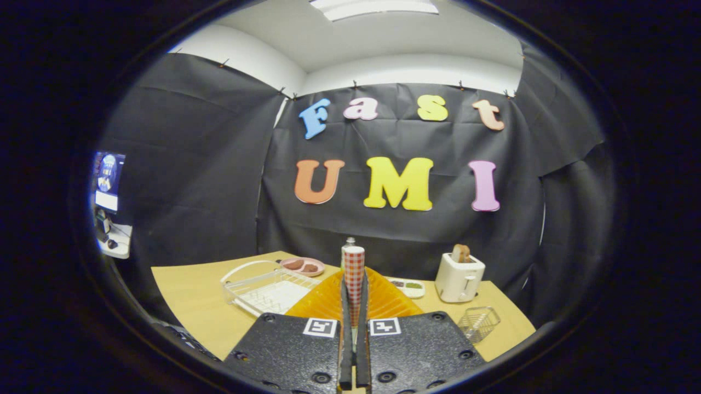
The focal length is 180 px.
As the crow flies, the small white dish located at x=409, y=287 to the pink plate located at x=306, y=268 is 42.9 centimeters.
From where the picture was taken, the pink plate located at x=306, y=268 is about 68.3 centimeters away.
The estimated depth of the small white dish located at x=409, y=287 from the camera is 57.3 centimeters.
The spot at x=473, y=255 sits 69.9 centimeters from the camera.
In this photo, of the red-checked cup located at x=354, y=268 and the white toaster located at x=459, y=277, the one closer to the camera is the red-checked cup.
